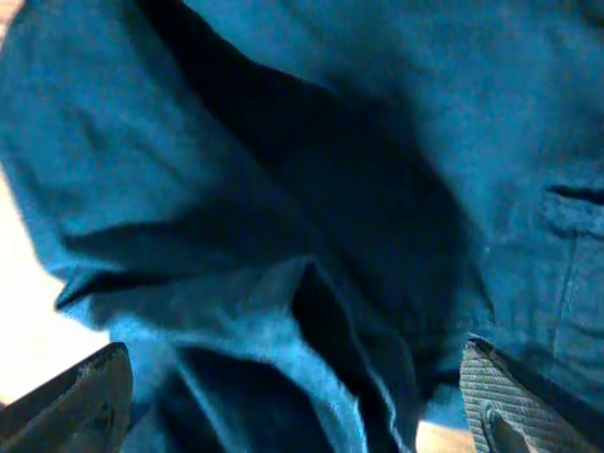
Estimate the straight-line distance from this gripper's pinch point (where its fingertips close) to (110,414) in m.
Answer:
0.040

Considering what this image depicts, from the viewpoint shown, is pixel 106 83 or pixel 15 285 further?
pixel 15 285

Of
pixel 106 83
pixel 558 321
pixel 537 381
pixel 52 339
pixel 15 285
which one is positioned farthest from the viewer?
pixel 52 339

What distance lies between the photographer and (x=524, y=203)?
0.477 feet

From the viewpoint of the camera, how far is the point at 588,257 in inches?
5.59

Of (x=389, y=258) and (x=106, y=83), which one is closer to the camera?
(x=106, y=83)

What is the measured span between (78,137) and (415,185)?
0.410ft

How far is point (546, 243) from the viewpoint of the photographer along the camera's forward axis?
5.87 inches

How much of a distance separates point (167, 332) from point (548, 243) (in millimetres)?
136

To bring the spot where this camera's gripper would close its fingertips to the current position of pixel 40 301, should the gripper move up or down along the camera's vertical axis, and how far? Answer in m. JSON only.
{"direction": "down", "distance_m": 0.026}

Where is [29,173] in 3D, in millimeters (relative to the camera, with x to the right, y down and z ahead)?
(-93, -18, 137)

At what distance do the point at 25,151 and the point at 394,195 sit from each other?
13.7 centimetres

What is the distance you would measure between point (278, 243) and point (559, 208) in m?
0.097

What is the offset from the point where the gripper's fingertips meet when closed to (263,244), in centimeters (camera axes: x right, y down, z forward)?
(-1.2, -2.8, 5.3)

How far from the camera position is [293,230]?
15.4 centimetres

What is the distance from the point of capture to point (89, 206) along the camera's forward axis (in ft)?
0.453

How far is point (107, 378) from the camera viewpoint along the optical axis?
73mm

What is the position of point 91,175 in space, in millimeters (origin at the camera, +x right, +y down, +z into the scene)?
(-71, -17, 135)

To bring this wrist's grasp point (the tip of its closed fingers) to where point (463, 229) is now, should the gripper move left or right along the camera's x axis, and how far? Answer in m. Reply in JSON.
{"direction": "right", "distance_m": 0.067}

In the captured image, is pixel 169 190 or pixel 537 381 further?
pixel 169 190

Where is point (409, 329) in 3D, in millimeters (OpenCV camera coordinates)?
(48, 46, 184)

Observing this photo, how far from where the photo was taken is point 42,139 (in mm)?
134

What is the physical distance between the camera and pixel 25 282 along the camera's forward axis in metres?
0.312

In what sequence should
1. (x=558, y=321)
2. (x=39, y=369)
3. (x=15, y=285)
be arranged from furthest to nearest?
(x=39, y=369), (x=15, y=285), (x=558, y=321)

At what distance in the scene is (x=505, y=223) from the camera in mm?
155

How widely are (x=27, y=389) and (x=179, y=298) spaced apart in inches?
15.89
